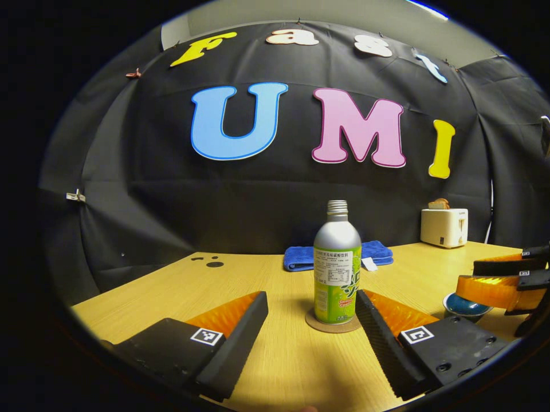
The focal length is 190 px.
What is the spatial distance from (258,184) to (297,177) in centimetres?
12.2

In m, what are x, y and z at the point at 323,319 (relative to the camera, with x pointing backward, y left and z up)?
(-0.210, -0.062, -0.186)

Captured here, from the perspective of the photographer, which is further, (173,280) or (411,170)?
(411,170)

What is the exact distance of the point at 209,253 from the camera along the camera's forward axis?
62.1cm

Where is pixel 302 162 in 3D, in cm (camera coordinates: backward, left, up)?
(-53.7, -7.9, 15.0)

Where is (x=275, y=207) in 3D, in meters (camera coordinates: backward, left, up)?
(-0.563, -0.002, -0.005)

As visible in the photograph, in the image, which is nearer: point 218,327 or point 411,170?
point 218,327

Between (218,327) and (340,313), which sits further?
(340,313)

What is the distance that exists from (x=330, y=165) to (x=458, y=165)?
0.663 metres

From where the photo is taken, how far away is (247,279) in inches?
16.23

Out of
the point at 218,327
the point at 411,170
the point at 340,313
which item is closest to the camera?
the point at 218,327

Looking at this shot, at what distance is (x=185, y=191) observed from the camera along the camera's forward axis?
55.7 cm

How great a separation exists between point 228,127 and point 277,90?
0.211 metres

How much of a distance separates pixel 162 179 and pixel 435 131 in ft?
3.587

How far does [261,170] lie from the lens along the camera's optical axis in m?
0.544

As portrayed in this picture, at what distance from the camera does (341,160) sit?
0.529 m

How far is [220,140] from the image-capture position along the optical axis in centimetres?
51.7

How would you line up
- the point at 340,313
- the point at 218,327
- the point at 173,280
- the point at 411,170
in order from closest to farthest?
the point at 218,327 < the point at 340,313 < the point at 173,280 < the point at 411,170

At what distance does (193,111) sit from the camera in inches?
19.84

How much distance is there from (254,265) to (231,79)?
70.3cm

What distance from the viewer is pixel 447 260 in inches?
14.22

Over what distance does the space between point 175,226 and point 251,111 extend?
499 millimetres

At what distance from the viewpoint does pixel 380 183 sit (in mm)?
550
